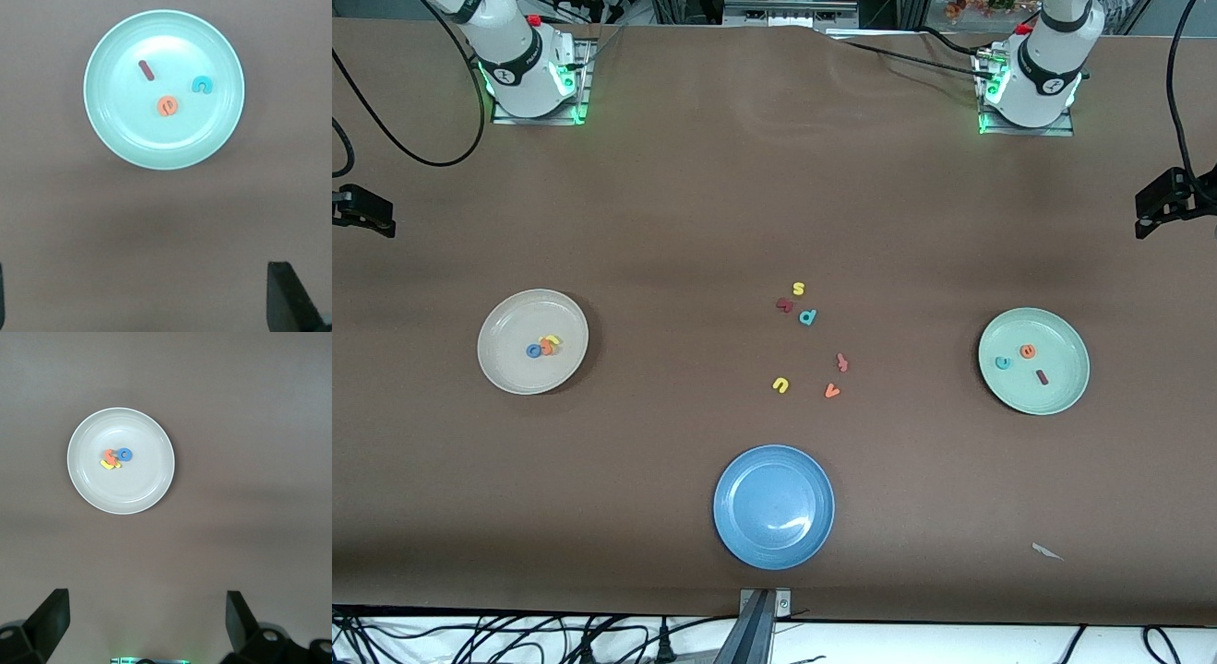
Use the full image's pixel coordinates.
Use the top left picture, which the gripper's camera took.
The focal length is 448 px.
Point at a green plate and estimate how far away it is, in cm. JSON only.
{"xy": [127, 125], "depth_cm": 57.0}
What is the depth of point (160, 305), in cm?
60.4
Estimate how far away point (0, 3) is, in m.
0.560
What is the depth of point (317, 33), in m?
0.565
